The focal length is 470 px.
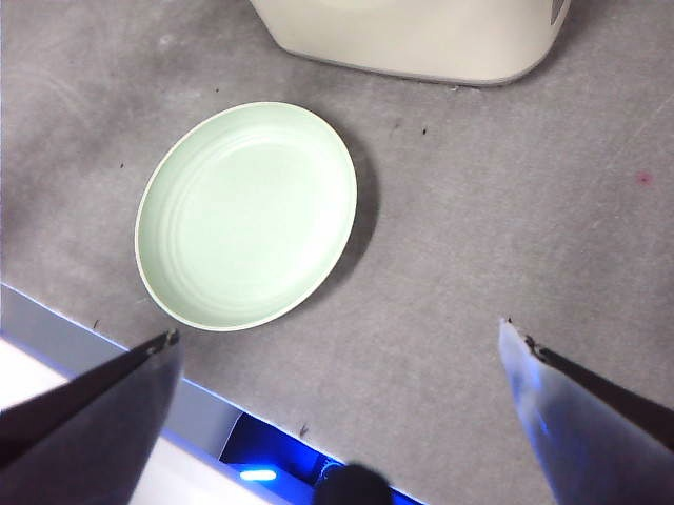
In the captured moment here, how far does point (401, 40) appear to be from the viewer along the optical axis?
0.341 meters

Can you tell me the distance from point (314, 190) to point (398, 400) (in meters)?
0.174

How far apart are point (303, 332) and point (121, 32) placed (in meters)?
0.412

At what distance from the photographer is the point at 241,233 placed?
15.56 inches

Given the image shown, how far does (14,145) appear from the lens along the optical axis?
52.6 cm

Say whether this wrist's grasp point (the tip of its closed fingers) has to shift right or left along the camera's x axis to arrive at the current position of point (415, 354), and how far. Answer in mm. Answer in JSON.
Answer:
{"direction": "right", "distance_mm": 49}

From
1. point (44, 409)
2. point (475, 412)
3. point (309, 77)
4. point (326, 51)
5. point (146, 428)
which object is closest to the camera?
point (44, 409)

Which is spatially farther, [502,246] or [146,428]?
[502,246]

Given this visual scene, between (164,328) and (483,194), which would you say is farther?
(164,328)

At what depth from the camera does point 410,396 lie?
32.3 centimetres

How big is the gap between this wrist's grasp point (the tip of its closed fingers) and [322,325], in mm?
225

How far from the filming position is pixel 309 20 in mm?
361

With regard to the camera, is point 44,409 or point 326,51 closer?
point 44,409

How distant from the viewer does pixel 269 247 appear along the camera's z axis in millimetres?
383

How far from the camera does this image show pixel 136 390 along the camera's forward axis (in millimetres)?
103

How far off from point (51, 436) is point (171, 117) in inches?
17.35

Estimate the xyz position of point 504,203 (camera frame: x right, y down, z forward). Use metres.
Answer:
(0.115, -0.034, 0.343)

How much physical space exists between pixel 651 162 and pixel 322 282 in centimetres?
24.3

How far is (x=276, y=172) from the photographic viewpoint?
1.321ft

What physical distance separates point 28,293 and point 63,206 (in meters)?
0.089

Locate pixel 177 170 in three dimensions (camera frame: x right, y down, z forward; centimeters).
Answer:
(-14.8, -7.1, 42.0)

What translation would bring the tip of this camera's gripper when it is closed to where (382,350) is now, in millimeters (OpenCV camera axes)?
(27, 45, 204)

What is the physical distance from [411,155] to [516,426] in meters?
0.210

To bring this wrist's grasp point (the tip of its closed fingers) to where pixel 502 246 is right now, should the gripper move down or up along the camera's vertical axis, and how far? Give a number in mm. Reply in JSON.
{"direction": "up", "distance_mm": 29}

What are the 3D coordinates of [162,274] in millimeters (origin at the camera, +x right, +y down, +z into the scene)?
(-152, 19, 395)

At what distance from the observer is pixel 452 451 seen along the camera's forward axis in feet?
1.003

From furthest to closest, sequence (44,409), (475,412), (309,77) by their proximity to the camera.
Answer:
(309,77) → (475,412) → (44,409)
